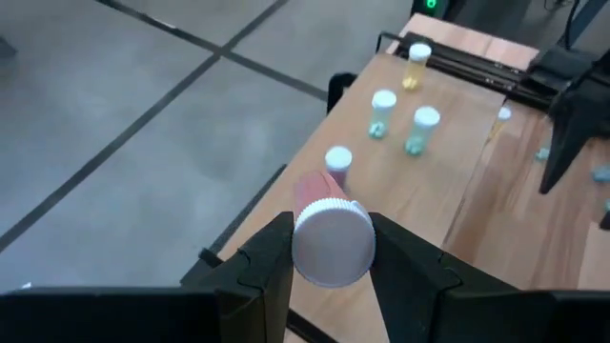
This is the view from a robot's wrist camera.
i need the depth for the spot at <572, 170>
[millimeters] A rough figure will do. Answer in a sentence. The spot at <572, 170> appears at a camera distance of 524 mm.
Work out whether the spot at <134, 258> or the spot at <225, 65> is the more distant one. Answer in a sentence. In terms of distance to the camera, between the spot at <134, 258> and the spot at <225, 65> the larger belongs to the spot at <225, 65>.
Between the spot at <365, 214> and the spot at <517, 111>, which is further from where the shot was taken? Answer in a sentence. When the spot at <517, 111> and the spot at <365, 214> are compared by camera distance, the farther is the spot at <517, 111>.
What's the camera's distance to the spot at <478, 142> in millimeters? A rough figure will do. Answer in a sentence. The camera is separated from the spot at <478, 142> by 386 mm.
